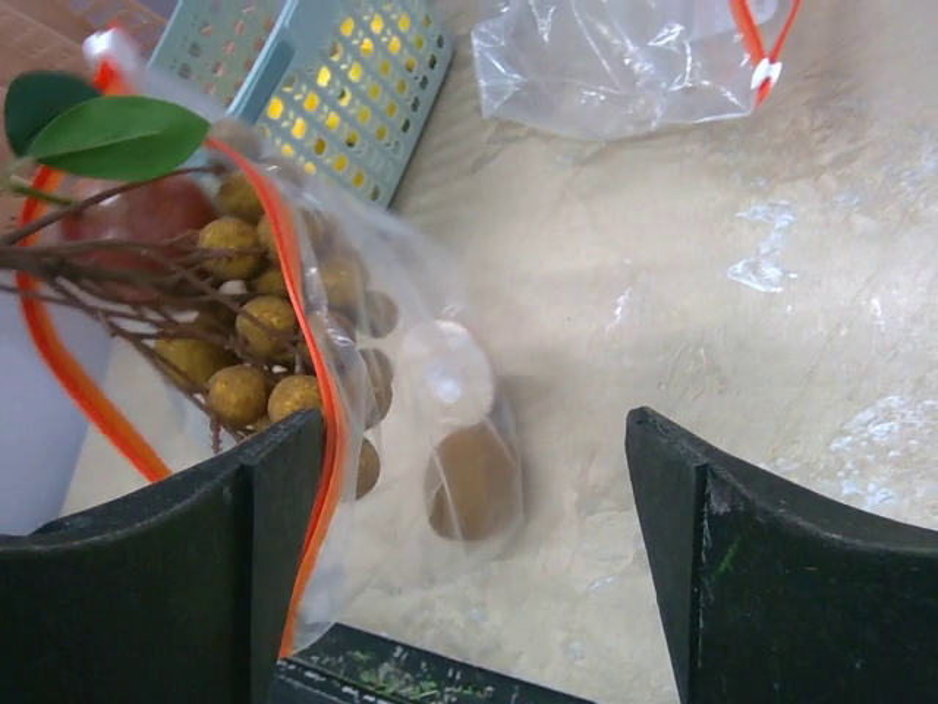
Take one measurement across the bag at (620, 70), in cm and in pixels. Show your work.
Real size: about 18.0 cm
Edge pixels: (477, 70), (780, 70)
Size in the image = 780 - 477 = 303 px
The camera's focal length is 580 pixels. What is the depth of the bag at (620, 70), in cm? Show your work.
Depth = focal length * real size / size in the image = 580 * 18.0 / 303 = 34.5 cm
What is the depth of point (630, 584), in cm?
31.9
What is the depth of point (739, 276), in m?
0.338
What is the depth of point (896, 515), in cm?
26.6
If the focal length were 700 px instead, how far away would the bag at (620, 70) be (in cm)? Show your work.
Depth = focal length * real size / size in the image = 700 * 18.0 / 303 = 41.6 cm
